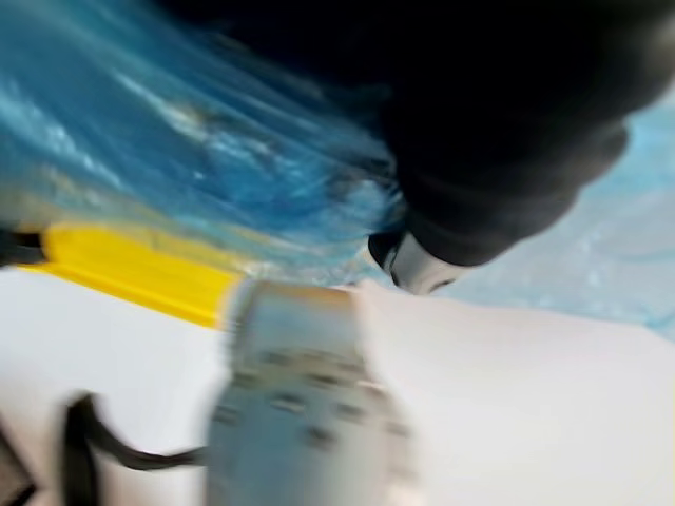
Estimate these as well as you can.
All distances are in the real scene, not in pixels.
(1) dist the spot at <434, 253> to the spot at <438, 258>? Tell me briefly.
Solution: Around 0.1 inches.
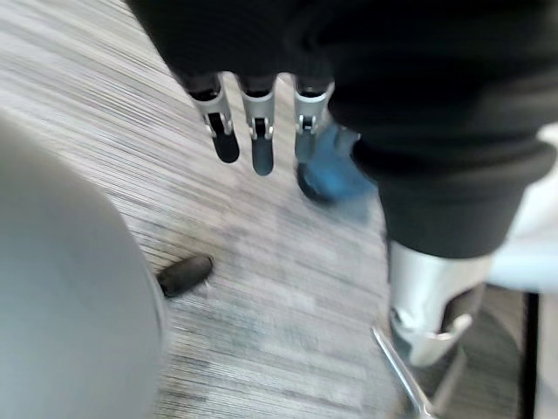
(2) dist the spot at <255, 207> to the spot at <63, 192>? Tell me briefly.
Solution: Around 19.8 inches.
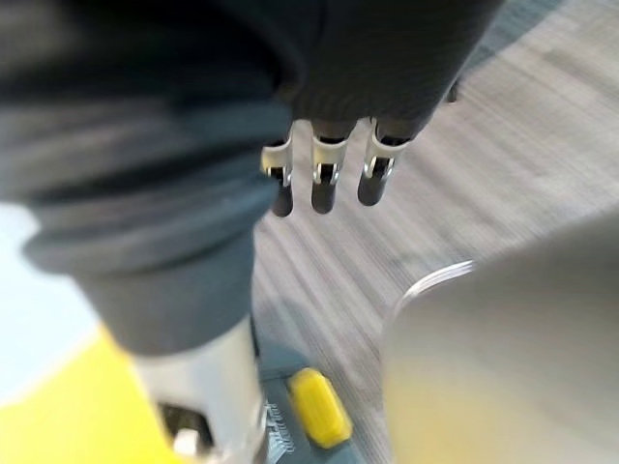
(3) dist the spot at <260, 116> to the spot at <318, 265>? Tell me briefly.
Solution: Around 24.6 inches.
